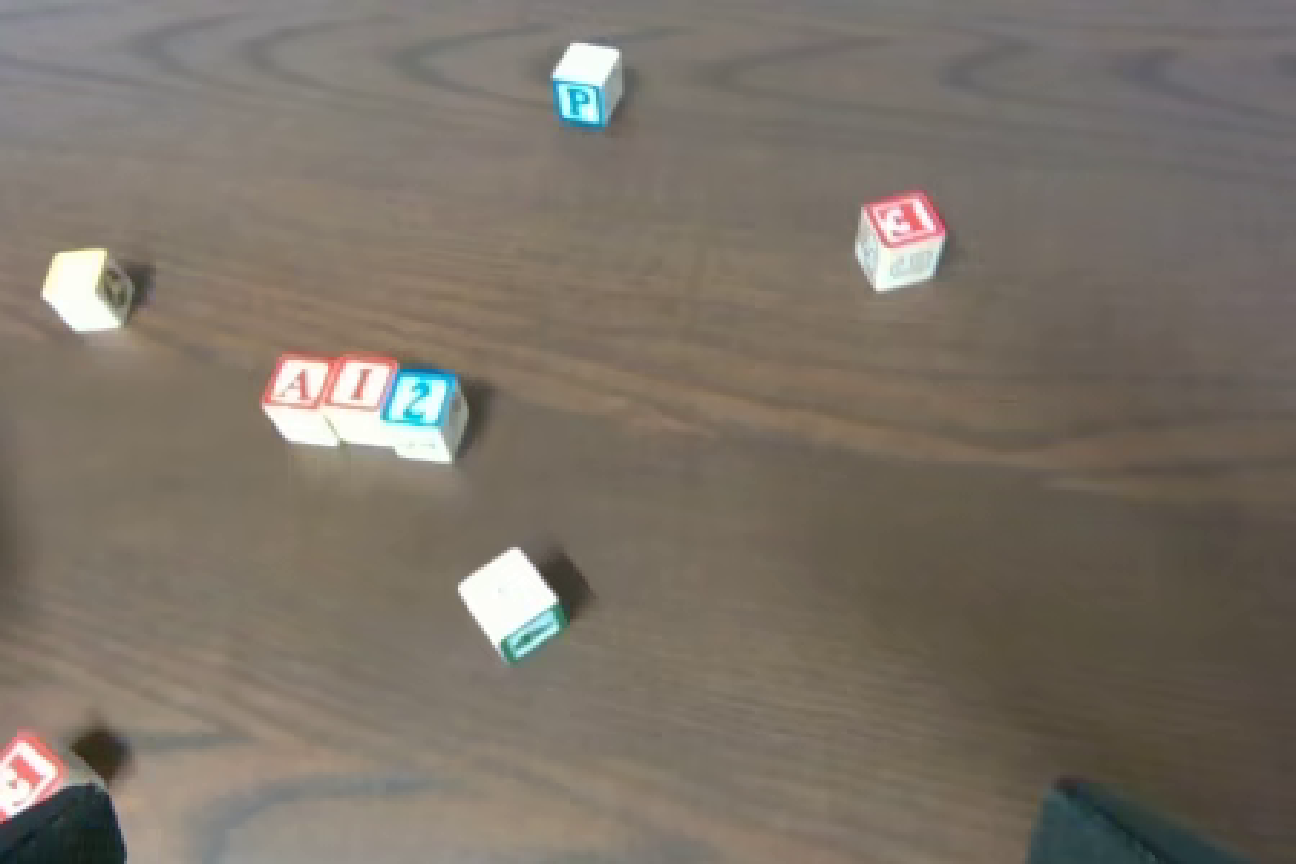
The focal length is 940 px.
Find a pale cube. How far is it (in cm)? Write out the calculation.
Location: (87, 292)
Opposite edges: (57, 253), (119, 325)
Apparent span = √((119 - 57)² + (325 - 253)²) = 95 px
Actual span ≈ 5.0 cm
Depth = focal length × actual span / apparent span = 940 × 5.0 / 95 = 49.5 cm
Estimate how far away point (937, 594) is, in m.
0.38
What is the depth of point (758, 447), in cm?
42.3
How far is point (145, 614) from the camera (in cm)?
42.8
